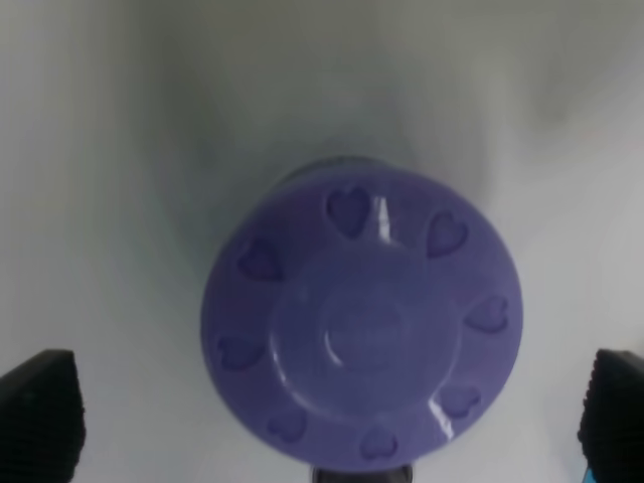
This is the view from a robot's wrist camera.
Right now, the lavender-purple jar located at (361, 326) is 1.8 centimetres from the gripper tips.
